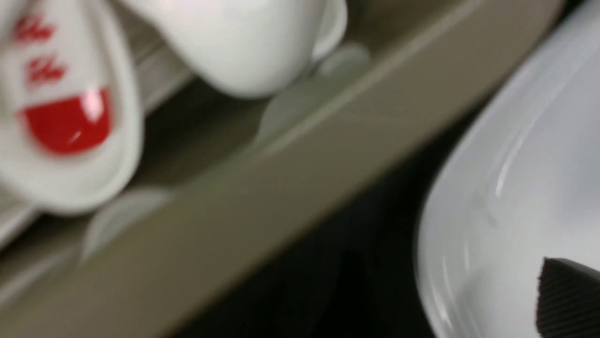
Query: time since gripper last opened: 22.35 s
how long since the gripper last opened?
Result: The gripper last opened 22.35 s ago.
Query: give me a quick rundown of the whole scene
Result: Blurry close-up with a beige or grey bar running diagonally across the frame. Glossy white items sit on the upper left side, one with red markings, and a large white curved piece is on the right over a dark gap. A dark textured gripper tip shows at the lower right edge.
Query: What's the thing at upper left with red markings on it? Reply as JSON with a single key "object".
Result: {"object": "white spoon-like item with red characters and a red patch"}
Query: Give me the depth of pixel x=398, y=199.
Result: 15.0 cm
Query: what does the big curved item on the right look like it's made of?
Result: glossy white ceramic or plastic
Query: What's the straight distance from the spot seen at x=515, y=164 over to pixel x=344, y=170?
Result: 11.5 cm
Query: 8 cm — is the spot seen at x=515, y=164 closer than that to the camera? Reply YES or NO.
Result: NO
